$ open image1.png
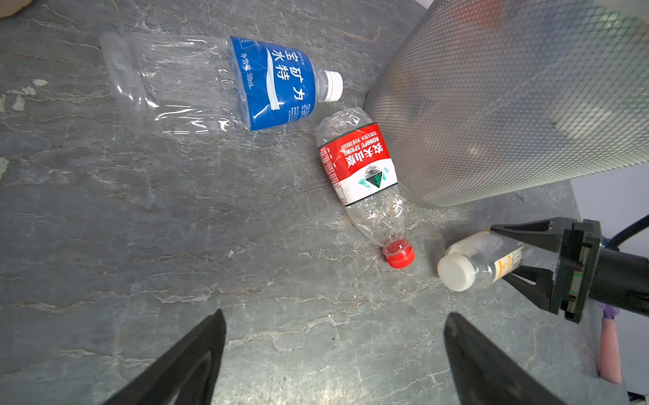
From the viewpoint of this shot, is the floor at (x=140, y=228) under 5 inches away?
No

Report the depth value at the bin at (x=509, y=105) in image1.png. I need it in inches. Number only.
6.9

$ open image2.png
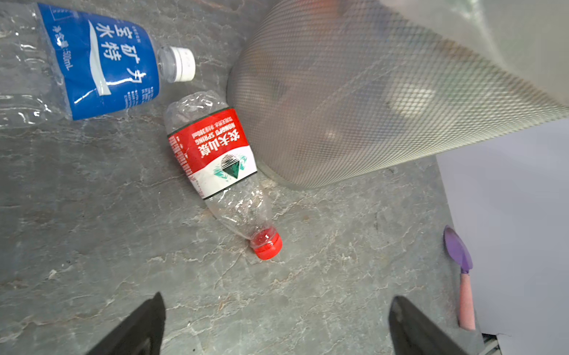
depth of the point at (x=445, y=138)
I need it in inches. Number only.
7.6

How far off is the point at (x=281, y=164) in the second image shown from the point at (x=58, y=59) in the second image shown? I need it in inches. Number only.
8.5

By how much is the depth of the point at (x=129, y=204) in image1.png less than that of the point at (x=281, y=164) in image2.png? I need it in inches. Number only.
4.5

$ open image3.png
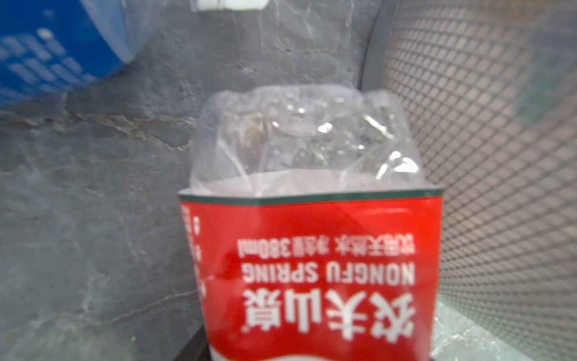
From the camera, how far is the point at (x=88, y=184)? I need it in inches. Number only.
3.3

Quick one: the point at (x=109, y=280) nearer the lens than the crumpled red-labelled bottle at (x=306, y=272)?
No

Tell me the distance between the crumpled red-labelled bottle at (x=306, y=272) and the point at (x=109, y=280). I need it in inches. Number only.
3.1

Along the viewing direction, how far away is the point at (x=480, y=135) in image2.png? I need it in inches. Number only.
7.4

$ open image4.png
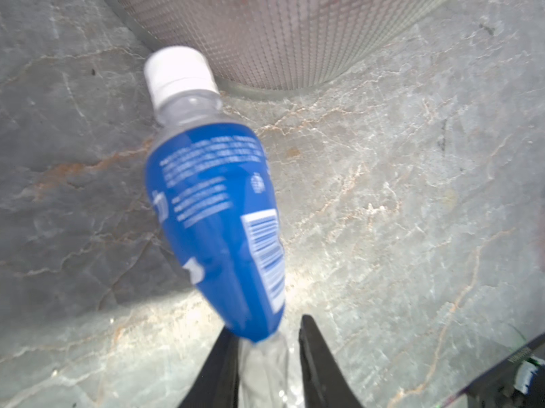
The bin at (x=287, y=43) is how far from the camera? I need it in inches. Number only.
3.8

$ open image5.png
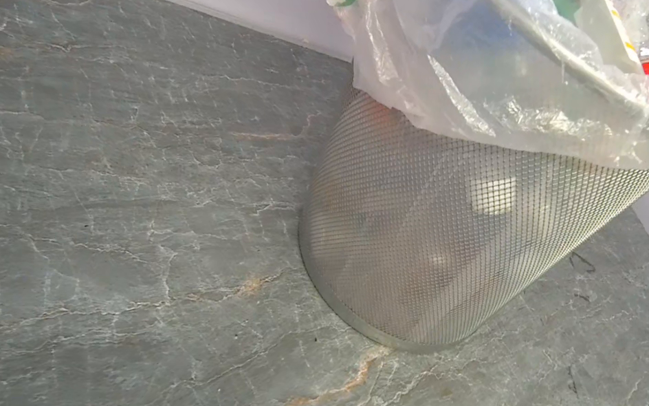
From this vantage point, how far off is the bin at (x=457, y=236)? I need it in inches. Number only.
11.7

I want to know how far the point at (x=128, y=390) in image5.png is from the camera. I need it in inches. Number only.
12.8

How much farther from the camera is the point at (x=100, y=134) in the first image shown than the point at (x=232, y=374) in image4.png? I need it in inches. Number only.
4.5

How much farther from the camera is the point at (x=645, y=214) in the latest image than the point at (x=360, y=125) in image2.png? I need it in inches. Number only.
23.5

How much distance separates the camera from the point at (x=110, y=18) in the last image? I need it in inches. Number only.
21.8

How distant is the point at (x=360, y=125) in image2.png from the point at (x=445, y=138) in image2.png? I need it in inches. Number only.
2.4

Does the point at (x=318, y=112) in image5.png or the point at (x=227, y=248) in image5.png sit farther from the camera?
point at (x=318, y=112) in image5.png

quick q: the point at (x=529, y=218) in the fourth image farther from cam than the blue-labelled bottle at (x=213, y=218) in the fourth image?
Yes

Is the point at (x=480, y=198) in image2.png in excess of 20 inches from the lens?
Yes

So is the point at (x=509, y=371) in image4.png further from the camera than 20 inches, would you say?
No

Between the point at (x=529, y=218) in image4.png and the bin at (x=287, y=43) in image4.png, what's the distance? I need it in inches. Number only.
15.2

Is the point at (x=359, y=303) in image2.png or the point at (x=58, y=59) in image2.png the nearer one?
point at (x=58, y=59) in image2.png

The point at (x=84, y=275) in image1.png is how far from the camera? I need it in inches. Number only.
6.4

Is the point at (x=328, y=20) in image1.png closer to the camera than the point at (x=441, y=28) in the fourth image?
No

